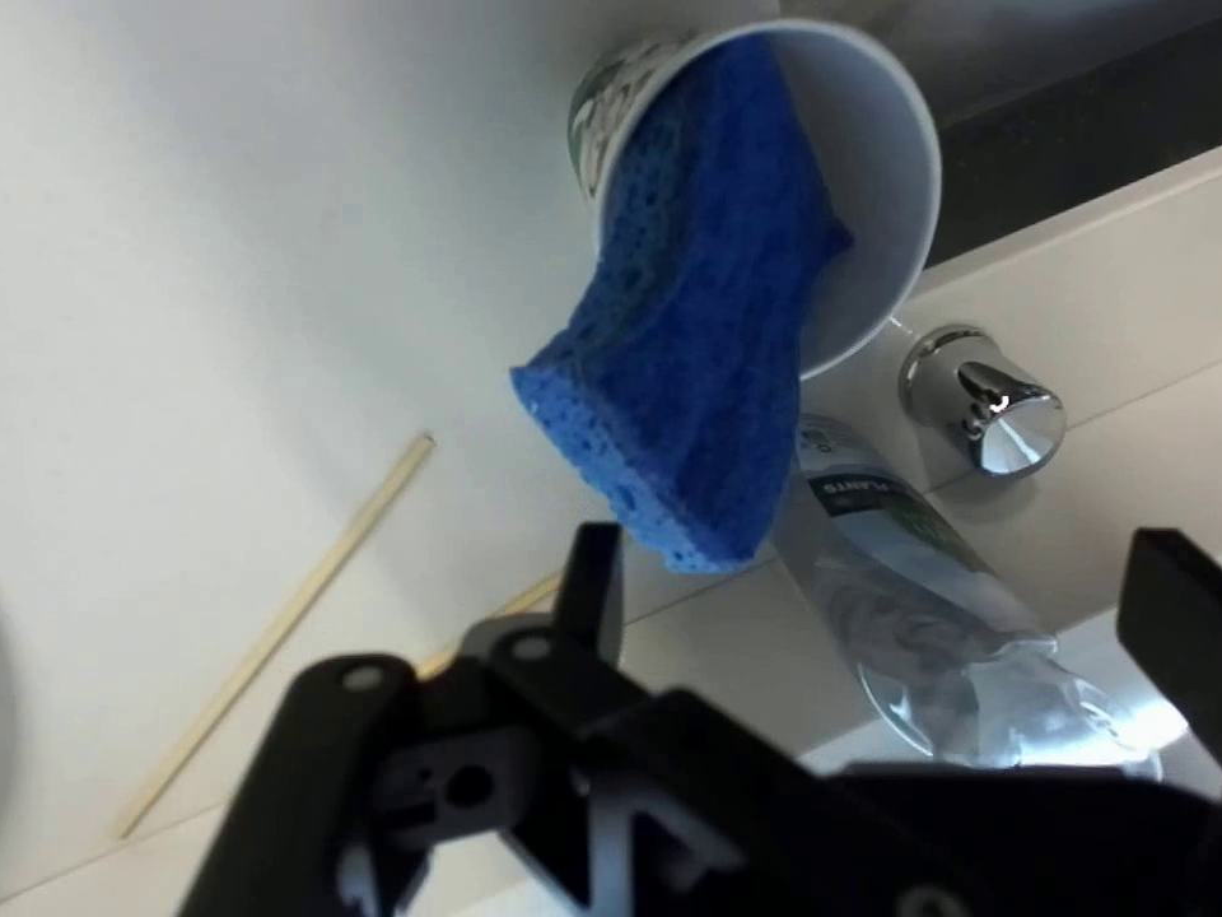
**Determine the length of the chrome knob near 969,392. (Unit: meters) A rough figure will do.**
0.07

**Could you estimate how far the sponge is from the camera, in meters? A rough figure will do.**
0.18

**Before I do anything, I need to know how wide the chrome knob near 969,392 is. (Unit: meters) A rough figure will do.**
0.04

